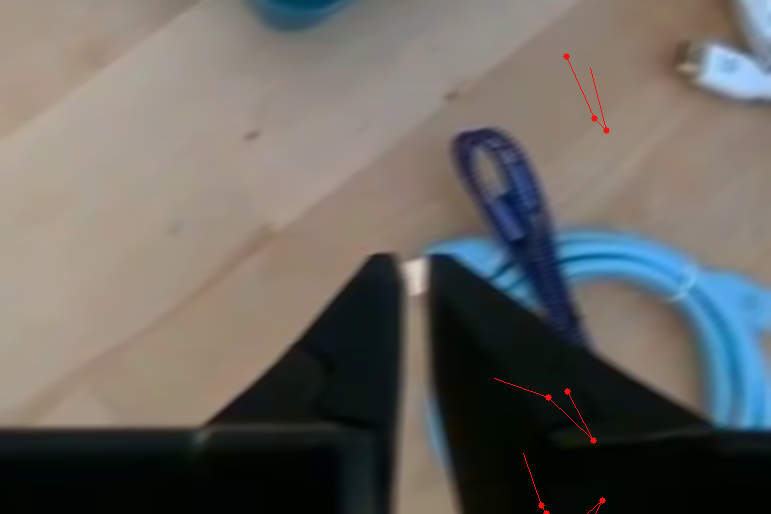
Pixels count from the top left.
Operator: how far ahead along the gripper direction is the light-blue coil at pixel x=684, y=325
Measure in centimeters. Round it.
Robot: 16
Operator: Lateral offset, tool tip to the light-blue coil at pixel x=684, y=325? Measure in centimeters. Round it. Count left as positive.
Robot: -14
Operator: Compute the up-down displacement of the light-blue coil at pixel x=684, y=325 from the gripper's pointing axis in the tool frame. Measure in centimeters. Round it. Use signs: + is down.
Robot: +12
